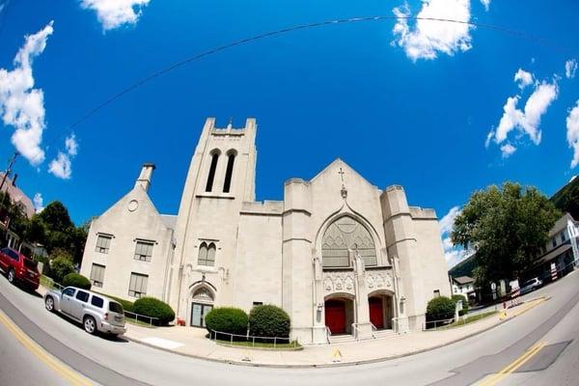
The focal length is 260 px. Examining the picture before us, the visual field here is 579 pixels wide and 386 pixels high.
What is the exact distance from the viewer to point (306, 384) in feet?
28.9

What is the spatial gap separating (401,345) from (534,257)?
36.4 metres

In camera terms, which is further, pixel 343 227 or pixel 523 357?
pixel 343 227

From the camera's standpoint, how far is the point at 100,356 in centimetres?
780

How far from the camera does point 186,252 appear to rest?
25.7 m

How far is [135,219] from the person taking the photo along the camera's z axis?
24656mm

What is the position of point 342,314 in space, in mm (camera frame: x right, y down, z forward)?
(4840, 11146, 23953)

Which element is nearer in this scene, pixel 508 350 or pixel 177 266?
pixel 508 350

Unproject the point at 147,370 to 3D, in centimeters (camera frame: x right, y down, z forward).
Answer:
(-429, 533, 784)

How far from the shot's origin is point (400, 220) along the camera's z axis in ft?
82.7

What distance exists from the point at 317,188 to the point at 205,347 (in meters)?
18.5

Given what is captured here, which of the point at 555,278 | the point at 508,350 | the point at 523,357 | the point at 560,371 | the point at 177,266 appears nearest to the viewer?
the point at 560,371

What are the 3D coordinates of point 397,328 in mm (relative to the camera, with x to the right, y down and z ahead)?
(9089, 11453, 21984)

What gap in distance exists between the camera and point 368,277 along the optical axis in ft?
78.1

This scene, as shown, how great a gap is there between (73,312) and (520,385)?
14.3 metres

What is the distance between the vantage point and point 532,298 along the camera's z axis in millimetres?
22719

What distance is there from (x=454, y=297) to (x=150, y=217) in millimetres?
29592

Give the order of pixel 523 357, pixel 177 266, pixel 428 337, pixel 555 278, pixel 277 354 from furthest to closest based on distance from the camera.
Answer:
pixel 555 278 > pixel 177 266 > pixel 428 337 > pixel 277 354 > pixel 523 357

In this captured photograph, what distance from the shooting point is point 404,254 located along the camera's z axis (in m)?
24.0

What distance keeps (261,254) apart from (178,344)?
473 inches

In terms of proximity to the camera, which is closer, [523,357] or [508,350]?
[523,357]

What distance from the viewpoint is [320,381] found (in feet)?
30.1

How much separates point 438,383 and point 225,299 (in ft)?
65.3
